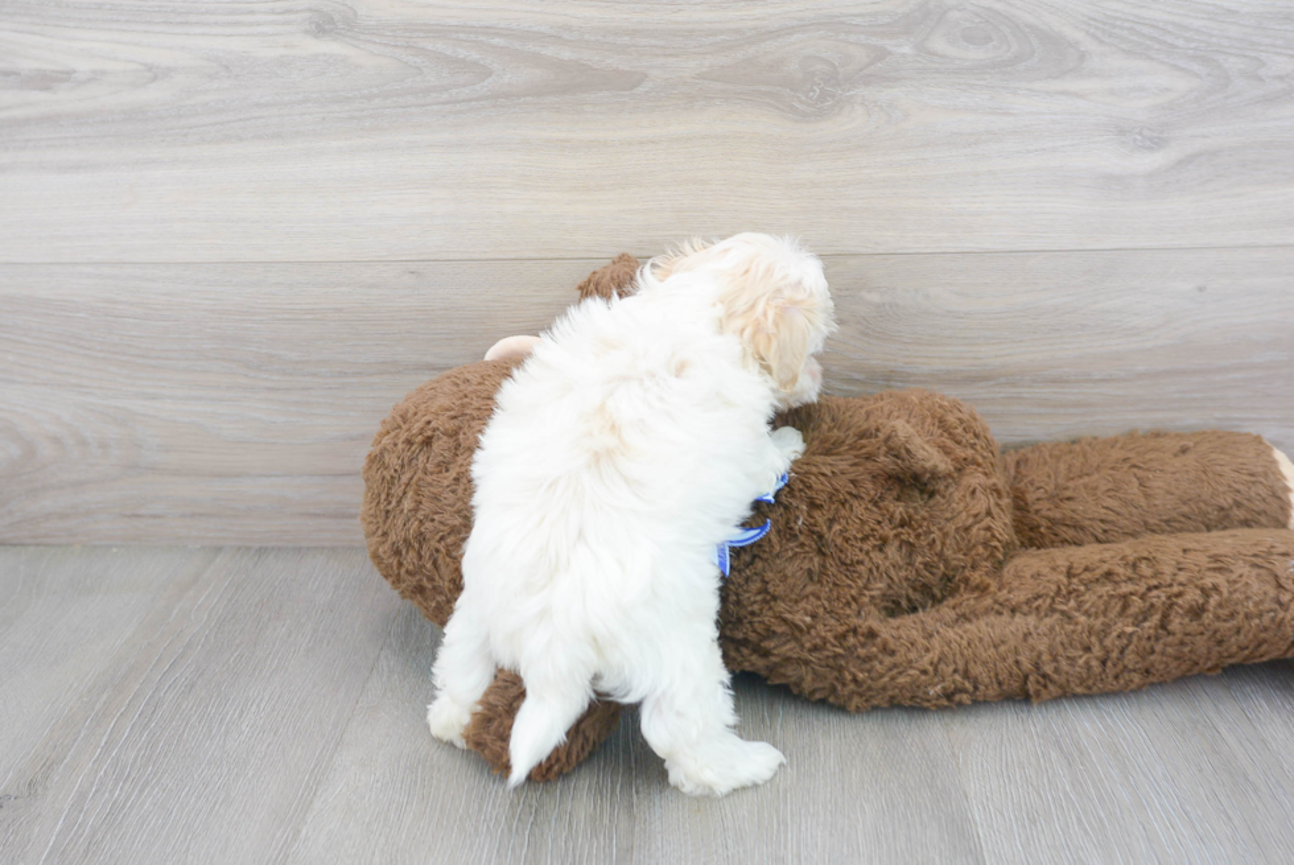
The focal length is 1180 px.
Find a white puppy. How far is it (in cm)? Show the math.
Pixel: (634, 503)
Edges: (511, 785), (741, 234)
Apparent span = sqrt((741 - 511)^2 + (785 - 234)^2) = 597 px
True span: about 29.0 cm
Distance from the camera = focal length * true span / apparent span = 1180 * 29.0 / 597 = 57.3 cm
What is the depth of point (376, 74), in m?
0.705
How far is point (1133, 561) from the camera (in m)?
0.652
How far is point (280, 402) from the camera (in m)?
0.796
